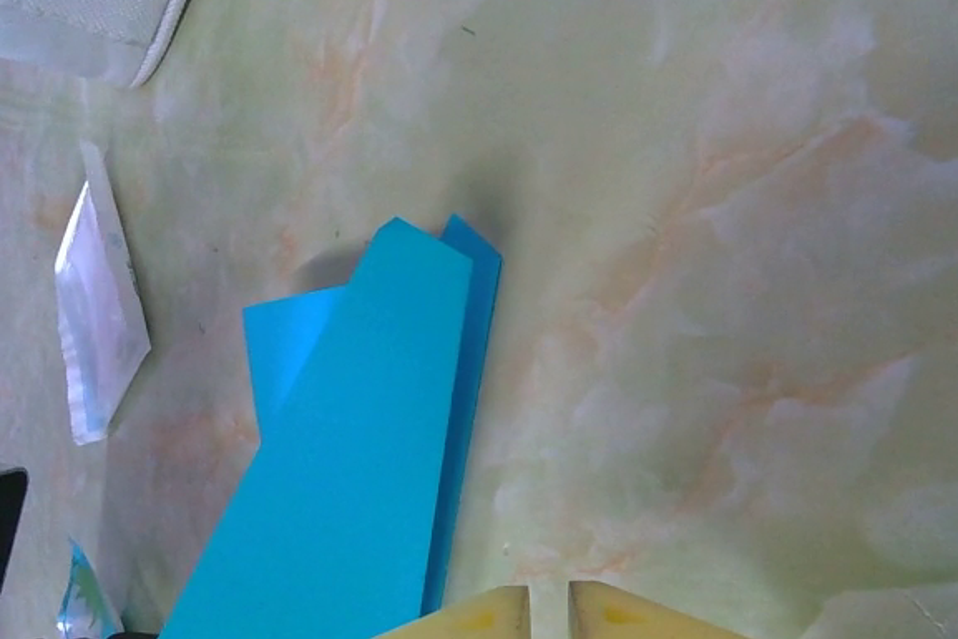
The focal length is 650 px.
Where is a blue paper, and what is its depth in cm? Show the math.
Position in the image: (352, 430)
Edge pixels: (254, 459), (427, 551)
Span in the image = √((427 - 254)² + (551 - 459)²) = 196 px
True span ≈ 3.8 cm
Distance = focal length · true span / span in the image = 650 · 3.8 / 196 = 12.6 cm
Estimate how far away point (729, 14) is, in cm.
9.8
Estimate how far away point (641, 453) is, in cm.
11.2
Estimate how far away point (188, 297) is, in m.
0.234
